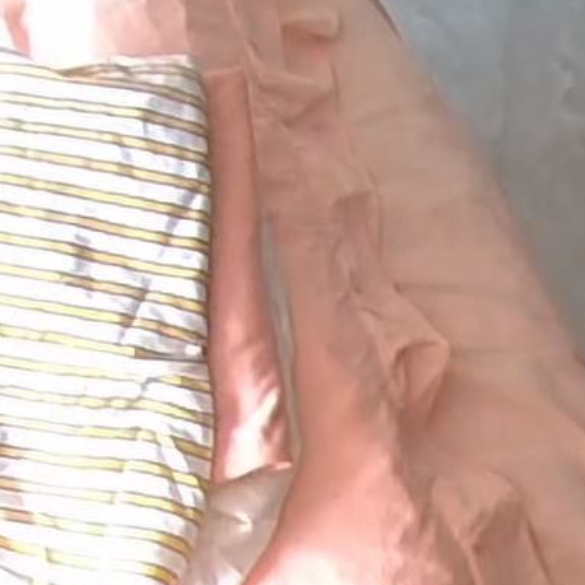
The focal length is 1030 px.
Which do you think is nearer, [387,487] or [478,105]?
[387,487]

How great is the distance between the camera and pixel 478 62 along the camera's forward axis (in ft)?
5.330

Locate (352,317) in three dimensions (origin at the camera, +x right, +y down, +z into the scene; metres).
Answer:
(0.036, 0.015, 0.621)

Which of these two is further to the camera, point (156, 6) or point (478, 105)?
point (478, 105)

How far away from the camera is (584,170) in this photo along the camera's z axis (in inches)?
56.65

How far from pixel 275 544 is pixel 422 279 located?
0.241 metres

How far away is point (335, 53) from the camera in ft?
2.672

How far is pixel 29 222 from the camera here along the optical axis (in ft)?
1.762

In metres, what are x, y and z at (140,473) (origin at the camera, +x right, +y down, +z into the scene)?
(-0.076, 0.090, 0.513)

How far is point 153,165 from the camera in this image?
1.786 ft

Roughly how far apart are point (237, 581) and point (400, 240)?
283mm

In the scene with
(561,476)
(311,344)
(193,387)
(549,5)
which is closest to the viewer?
(193,387)

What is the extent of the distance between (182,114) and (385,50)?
35.7 centimetres

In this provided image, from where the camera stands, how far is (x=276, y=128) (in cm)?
68.2

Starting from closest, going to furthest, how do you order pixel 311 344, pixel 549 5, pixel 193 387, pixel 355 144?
1. pixel 193 387
2. pixel 311 344
3. pixel 355 144
4. pixel 549 5

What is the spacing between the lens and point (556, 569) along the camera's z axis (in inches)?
24.06

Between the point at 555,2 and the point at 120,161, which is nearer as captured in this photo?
the point at 120,161

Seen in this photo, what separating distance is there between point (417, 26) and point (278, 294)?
117.8 centimetres

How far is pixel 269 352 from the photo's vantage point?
0.545 m

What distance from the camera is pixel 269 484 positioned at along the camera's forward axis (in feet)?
1.722

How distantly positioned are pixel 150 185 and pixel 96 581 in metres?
0.201

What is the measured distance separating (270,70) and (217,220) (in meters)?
0.213

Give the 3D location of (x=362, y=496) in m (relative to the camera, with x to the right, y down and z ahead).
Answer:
(0.038, 0.109, 0.558)
